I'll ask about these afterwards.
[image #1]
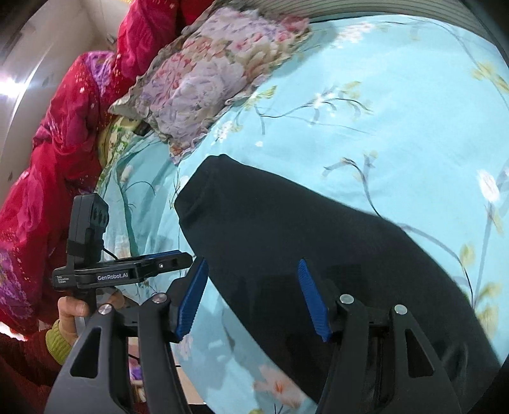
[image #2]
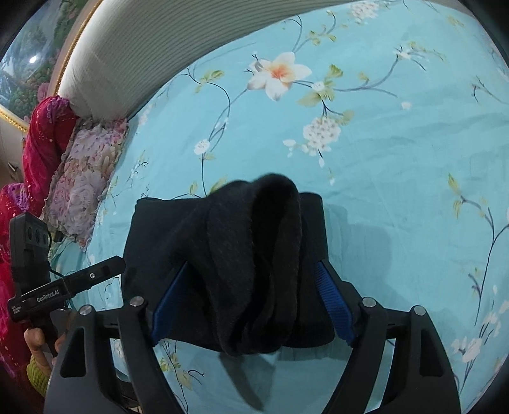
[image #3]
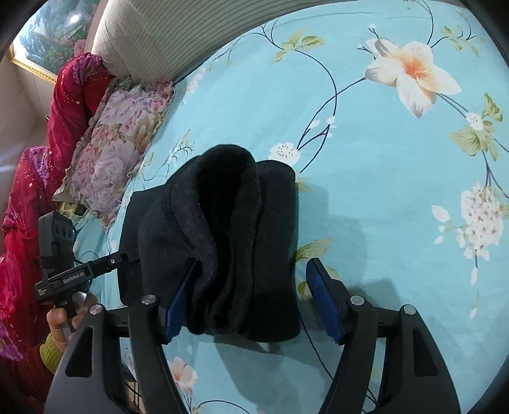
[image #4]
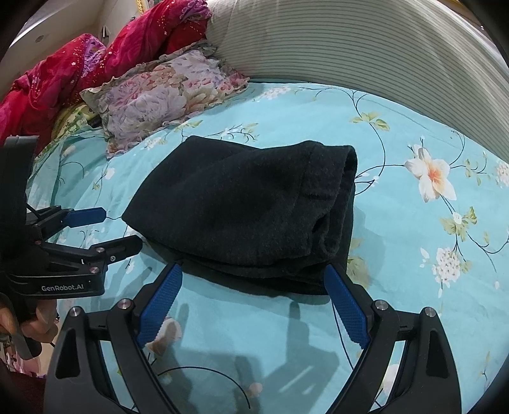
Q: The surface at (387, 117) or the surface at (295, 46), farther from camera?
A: surface at (295, 46)
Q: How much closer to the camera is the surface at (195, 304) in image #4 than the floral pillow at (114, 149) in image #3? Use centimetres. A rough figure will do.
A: 24
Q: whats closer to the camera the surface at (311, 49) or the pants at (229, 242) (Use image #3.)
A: pants at (229, 242)
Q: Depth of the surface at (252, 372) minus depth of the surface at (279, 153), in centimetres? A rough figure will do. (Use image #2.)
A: -7
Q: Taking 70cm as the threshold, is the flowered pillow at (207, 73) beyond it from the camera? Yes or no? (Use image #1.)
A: No.
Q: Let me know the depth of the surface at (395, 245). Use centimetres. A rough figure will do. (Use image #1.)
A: 12
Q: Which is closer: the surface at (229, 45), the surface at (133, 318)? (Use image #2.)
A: surface at (133, 318)
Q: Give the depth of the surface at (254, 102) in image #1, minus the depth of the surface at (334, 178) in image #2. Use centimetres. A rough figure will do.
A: 15
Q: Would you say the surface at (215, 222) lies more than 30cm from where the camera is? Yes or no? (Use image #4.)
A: No.
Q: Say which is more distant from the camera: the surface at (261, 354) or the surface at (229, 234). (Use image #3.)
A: surface at (261, 354)
